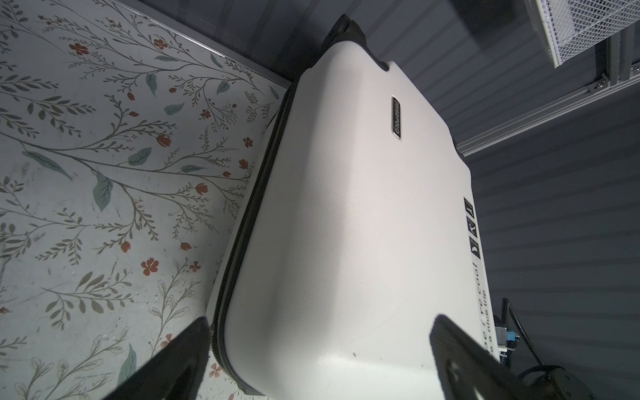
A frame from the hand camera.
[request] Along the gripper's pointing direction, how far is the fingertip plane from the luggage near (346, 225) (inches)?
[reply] 2.6 inches
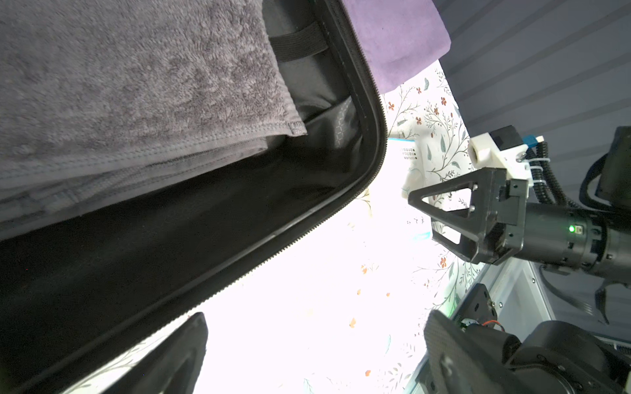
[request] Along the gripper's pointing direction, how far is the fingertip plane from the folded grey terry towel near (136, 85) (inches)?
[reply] 3.5 inches
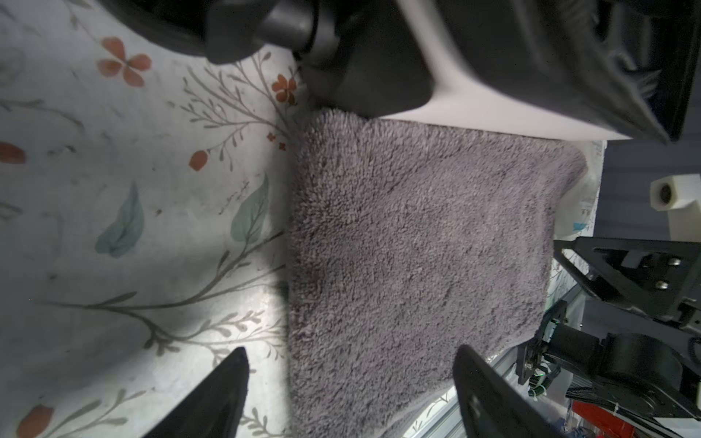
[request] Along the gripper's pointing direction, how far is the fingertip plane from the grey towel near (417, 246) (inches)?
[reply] 2.5 inches
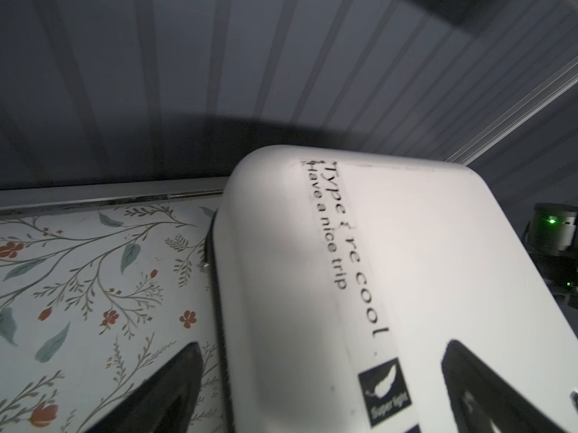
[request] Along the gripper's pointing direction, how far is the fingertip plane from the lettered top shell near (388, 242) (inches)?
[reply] 3.2 inches
